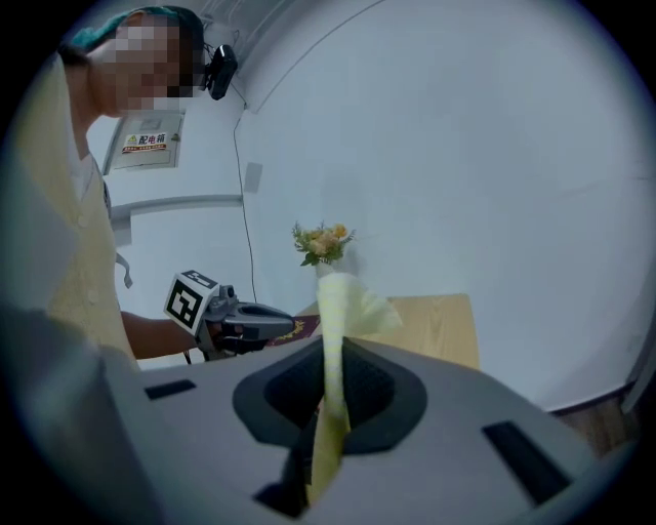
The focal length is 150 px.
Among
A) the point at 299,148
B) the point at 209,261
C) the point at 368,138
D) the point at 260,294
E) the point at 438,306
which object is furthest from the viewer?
the point at 260,294

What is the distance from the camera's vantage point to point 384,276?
1.777 ft

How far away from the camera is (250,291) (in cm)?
89.1

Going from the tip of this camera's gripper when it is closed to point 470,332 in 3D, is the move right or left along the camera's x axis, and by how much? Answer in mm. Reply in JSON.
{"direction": "right", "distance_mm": 298}

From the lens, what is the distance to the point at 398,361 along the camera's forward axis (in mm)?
66

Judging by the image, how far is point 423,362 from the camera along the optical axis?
61mm

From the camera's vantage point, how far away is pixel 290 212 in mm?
776

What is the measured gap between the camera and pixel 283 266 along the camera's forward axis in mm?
887

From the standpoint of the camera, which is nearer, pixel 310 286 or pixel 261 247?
pixel 310 286

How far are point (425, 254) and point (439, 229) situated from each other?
0.289 ft

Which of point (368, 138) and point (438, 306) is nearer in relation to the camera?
point (438, 306)

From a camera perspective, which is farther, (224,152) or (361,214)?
(224,152)

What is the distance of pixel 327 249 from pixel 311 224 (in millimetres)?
295

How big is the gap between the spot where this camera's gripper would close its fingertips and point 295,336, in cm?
32.1

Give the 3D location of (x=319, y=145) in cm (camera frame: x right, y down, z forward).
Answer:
(-6.0, -51.0, 59.0)

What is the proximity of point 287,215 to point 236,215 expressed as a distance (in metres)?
0.392

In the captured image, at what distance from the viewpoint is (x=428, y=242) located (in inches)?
16.85

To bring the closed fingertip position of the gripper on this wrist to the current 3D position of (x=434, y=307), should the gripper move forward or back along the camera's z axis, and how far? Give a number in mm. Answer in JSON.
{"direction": "forward", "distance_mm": 282}

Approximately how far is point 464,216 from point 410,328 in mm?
340

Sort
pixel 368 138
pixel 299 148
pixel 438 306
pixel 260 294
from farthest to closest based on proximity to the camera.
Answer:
pixel 260 294, pixel 299 148, pixel 368 138, pixel 438 306

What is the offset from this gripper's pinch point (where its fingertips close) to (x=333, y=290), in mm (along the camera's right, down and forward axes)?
(7, -31, 3)

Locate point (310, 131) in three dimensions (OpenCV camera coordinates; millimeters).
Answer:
(-108, -607, 602)

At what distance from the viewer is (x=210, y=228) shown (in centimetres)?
75.4

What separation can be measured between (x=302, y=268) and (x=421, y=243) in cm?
55.9

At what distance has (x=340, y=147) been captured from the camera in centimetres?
53.2

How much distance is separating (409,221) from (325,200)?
13.89 inches

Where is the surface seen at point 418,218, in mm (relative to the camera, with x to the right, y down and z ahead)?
(263, -128, 433)
